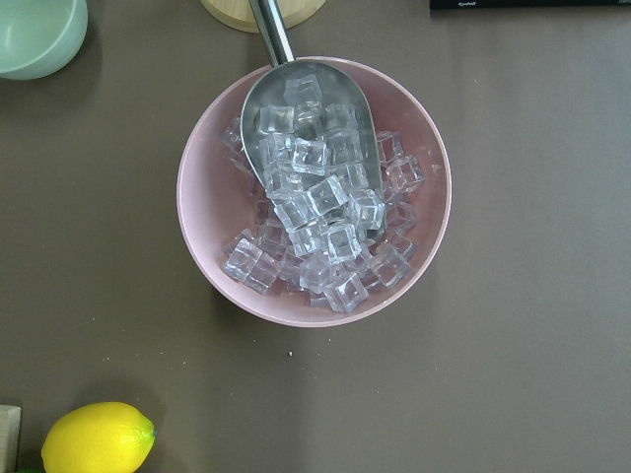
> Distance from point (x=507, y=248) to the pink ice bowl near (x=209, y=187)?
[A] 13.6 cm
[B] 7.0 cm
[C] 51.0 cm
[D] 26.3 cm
D
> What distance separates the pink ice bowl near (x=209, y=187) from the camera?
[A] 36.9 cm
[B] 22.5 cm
A
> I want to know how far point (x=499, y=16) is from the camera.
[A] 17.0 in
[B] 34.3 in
A
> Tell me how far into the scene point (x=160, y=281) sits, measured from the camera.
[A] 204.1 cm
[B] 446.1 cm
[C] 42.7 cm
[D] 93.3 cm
C
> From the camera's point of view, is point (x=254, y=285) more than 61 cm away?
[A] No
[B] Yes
A
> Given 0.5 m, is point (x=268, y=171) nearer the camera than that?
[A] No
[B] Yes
B
